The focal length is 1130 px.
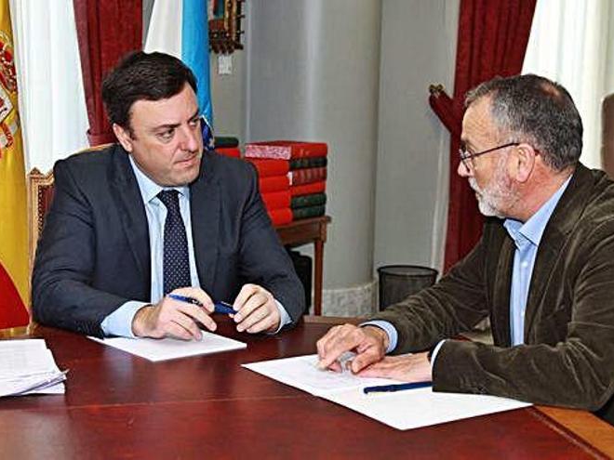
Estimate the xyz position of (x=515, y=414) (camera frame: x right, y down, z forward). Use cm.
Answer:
(35, 30, 186)

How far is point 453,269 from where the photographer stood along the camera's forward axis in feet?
8.61

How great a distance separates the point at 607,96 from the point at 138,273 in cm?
351

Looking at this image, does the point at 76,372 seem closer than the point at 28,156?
Yes

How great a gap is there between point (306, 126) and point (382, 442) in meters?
4.10

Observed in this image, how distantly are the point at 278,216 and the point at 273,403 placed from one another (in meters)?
3.02

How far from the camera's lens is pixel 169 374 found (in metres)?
2.08

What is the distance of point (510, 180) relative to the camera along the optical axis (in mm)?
2218

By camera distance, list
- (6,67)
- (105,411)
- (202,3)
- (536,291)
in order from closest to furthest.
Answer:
(105,411) < (536,291) < (6,67) < (202,3)

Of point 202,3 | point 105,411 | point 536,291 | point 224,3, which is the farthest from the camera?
point 224,3

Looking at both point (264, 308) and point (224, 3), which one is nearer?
point (264, 308)

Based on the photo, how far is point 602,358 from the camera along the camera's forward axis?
1962 mm

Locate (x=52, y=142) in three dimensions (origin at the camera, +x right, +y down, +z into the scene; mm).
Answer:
(-968, -333, 4313)

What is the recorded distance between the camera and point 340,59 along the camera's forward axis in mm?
5685

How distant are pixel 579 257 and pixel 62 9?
8.98 feet

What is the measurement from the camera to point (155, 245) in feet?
9.23

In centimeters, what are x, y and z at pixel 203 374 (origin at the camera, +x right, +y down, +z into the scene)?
(-19, 27, 209)

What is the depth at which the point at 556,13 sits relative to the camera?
20.6ft

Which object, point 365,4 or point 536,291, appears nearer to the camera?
point 536,291

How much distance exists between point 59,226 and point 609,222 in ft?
4.36

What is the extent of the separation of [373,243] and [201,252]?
11.7 ft

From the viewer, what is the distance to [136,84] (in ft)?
9.03

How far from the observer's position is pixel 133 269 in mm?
2777
